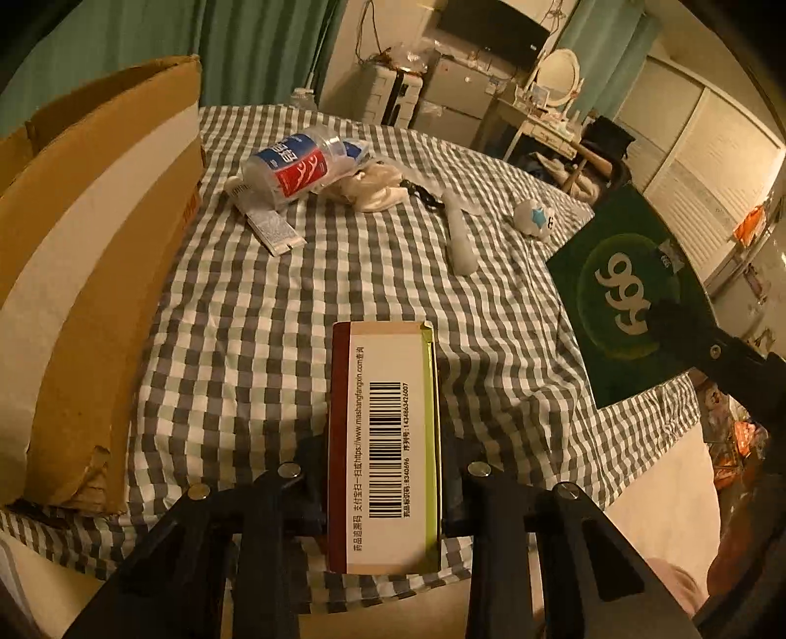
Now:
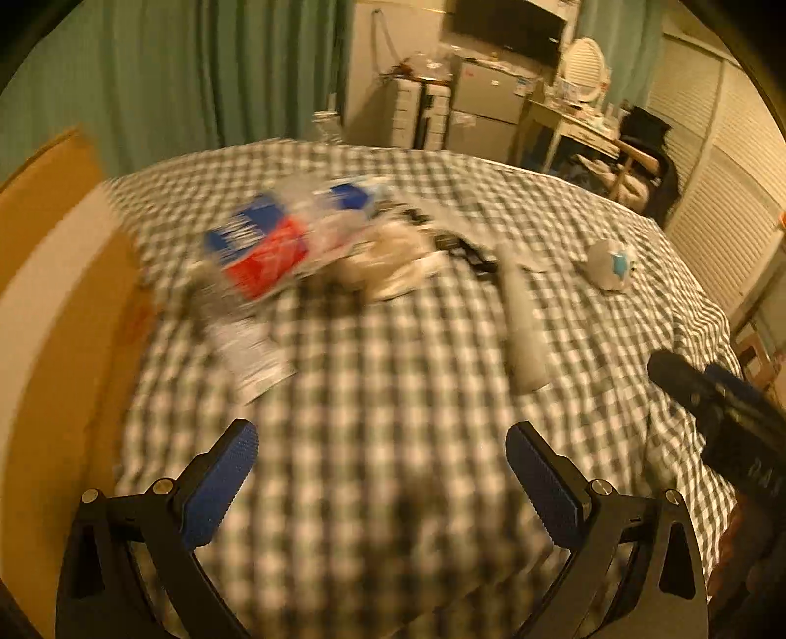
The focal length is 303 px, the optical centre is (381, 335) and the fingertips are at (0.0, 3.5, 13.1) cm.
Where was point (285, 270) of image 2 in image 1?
[313, 180]
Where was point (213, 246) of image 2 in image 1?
[263, 159]
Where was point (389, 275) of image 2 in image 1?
[372, 194]
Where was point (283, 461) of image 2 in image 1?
[301, 288]
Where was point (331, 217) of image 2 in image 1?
[338, 157]
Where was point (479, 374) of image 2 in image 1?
[429, 258]
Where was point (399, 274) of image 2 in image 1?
[379, 195]
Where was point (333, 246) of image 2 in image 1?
[339, 173]
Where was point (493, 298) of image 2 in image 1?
[439, 222]
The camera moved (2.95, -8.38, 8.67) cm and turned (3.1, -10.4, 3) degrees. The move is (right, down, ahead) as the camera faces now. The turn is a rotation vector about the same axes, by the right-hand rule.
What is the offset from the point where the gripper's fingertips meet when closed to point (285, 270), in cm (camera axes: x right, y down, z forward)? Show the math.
Same point in image 1: (313, 180)
Lens distortion: too large to triangulate
Estimated depth: about 16.9 cm
Right of the camera: about -5.6 cm
Down from the camera: about -3.8 cm
Offset = (right, down, depth) - fingertips = (-5.6, -3.8, 16.9) - (0.0, 3.5, 13.1) = (-5.6, -7.3, 3.8) cm
Would closing now pinch that exact spot? no
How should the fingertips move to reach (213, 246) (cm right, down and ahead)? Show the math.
Same point in image 1: (263, 159)
Lens distortion: too large to triangulate
Estimated depth: about 14.7 cm
Right of the camera: about -9.4 cm
Down from the camera: about -5.0 cm
Offset = (right, down, depth) - fingertips = (-9.4, -5.0, 14.7) - (0.0, 3.5, 13.1) = (-9.4, -8.5, 1.6) cm
Would closing now pinch that exact spot? no
